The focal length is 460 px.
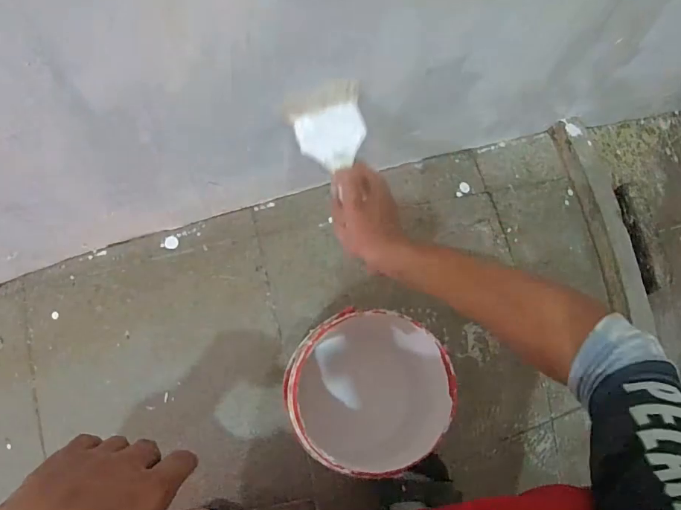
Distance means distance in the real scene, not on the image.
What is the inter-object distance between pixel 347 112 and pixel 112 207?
32.0 cm

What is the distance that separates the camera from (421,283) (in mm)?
422

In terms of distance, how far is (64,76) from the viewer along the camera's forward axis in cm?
29.8

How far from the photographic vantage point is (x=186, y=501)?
549 millimetres

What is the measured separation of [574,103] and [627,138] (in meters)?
0.291

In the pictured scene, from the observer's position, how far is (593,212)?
2.446ft

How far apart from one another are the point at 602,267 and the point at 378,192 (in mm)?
534

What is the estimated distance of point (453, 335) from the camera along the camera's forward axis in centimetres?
67.7

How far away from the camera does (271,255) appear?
67.7cm

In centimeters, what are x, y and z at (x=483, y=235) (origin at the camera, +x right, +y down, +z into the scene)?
(23.8, -3.3, 73.1)

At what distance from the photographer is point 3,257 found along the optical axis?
51.0 centimetres

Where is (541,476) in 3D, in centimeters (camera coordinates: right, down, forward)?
(34.0, 35.0, 62.9)

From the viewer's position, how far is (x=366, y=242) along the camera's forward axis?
1.440 feet

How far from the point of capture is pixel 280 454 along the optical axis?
1.952 ft

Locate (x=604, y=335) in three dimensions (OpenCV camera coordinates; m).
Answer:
(0.207, 0.059, 0.308)

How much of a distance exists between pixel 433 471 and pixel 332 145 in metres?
0.454
